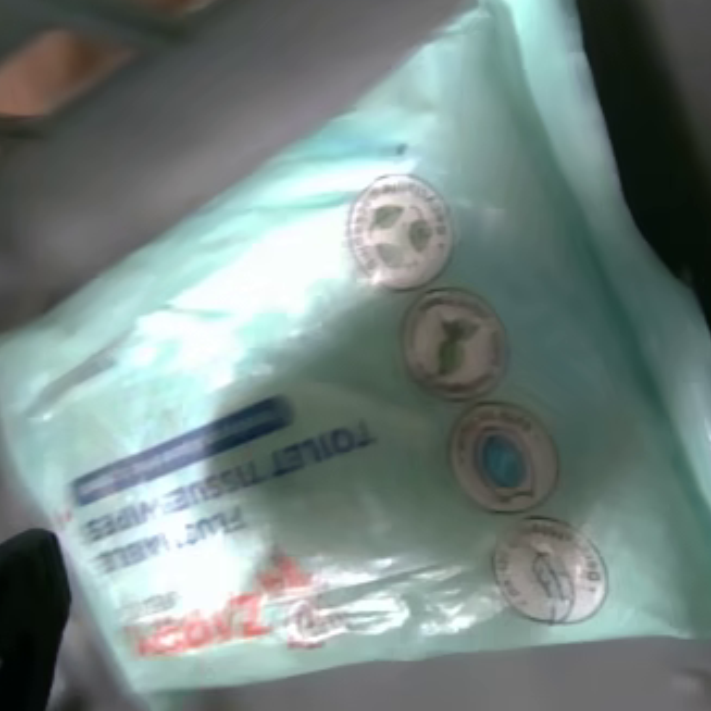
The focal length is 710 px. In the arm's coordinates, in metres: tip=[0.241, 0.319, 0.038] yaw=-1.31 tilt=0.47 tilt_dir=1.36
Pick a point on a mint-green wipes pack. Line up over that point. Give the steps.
Mint-green wipes pack: pixel (370, 429)
Where the gripper would land: (409, 547)
Offset right in the image ≈ -0.007 m
Offset up in the image ≈ 0.016 m
Image right, in the arm's axes = (cos(yaw), sin(yaw)) = (cos(-1.31), sin(-1.31)) = (0.258, -0.966)
Image up, in the arm's axes = (-sin(yaw), cos(yaw)) = (0.966, 0.258)
Move = offset right · image right + offset up · image up = -0.007 · (0.258, -0.966) + 0.016 · (0.966, 0.258) = (0.014, 0.011) m
Target = tip + move = (0.241, 0.319) + (0.014, 0.011) = (0.255, 0.330) m
Distance to move = √(0.014² + 0.011²) = 0.018 m
Already lined up (within 0.02 m)? 0.018 < 0.02, so yes
